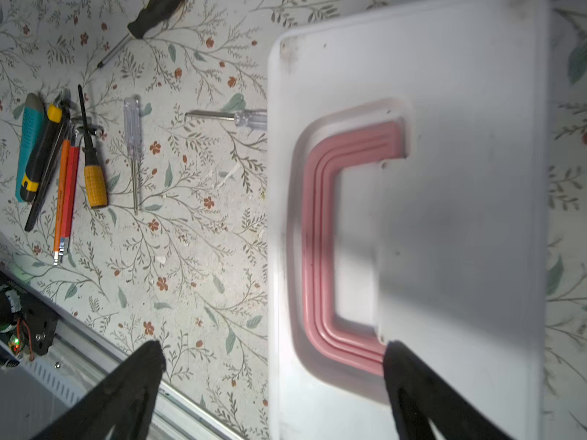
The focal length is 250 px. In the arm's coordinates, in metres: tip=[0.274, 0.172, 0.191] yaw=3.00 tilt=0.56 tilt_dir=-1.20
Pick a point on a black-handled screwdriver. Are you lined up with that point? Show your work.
Black-handled screwdriver: pixel (148, 17)
Spot straight below the gripper: (298, 305)
Error right in the image ≈ -0.205 m
Error up in the image ≈ 0.283 m
Image right, in the arm's axes = (cos(yaw), sin(yaw)) = (cos(3.00), sin(3.00)) = (-0.990, 0.141)
Image up, in the arm's axes = (-sin(yaw), cos(yaw)) = (-0.141, -0.990)
Move = error right × image right + error up × image up = -0.205 × (-0.990, 0.141) + 0.283 × (-0.141, -0.990) = (0.163, -0.309) m
Goal = tip + move = (0.274, 0.172) + (0.163, -0.309) = (0.437, -0.137) m
Distance to move = √(0.163² + (-0.309)²) = 0.349 m
Lined up (within 0.02 m)? 0.349 ≥ 0.02, so no
